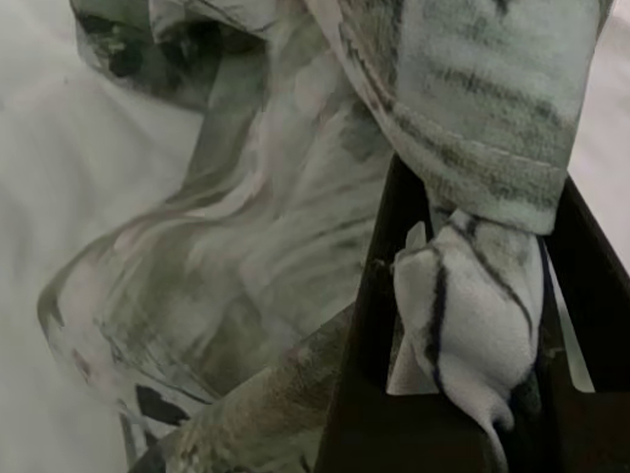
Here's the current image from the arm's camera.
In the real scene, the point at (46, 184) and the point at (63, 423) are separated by 104 mm, point to point.
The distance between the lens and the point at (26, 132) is 365 mm.
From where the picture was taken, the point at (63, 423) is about 325 mm away.
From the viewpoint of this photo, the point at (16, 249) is 345 mm away.
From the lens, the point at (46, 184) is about 359 mm away.
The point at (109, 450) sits 324 mm from the camera.
